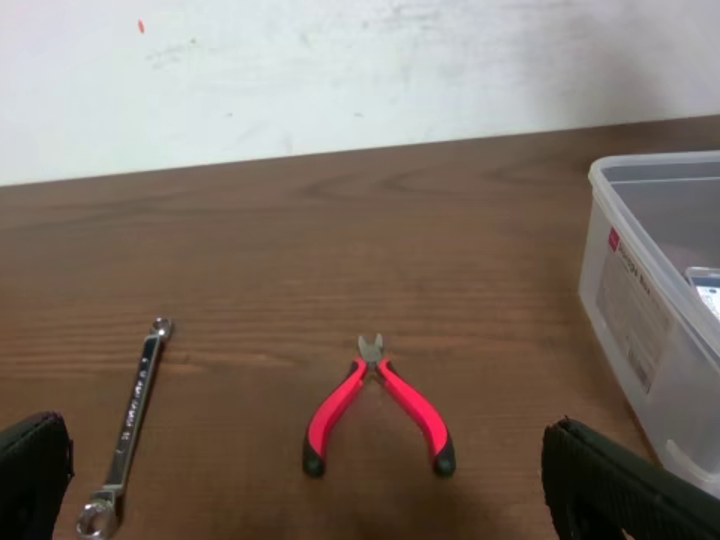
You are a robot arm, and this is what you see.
Question: Please say if the container at [689, 207] is on the left or right of the tool.
A) right
B) left
Answer: A

Question: Sideways distance, fingertips to the wrench at [99, 518]?
A) 10.8 cm left
B) 10.8 cm right
Answer: A

Question: How far forward must the end effector still travel before its fingertips come level with the wrench at [99, 518]?
A) 9.8 cm
B) 17.1 cm
Answer: A

Question: How far is the container at [689, 207] in front of your fingers, counting only the gripper's forward direction?
A) 34.4 cm
B) 51.2 cm
C) 15.5 cm
D) 23.1 cm
Answer: D

Question: Going by the picture from the wrist, should the gripper shift up or shift down to point at the wrench at [99, 518]?
A) up
B) down
Answer: B

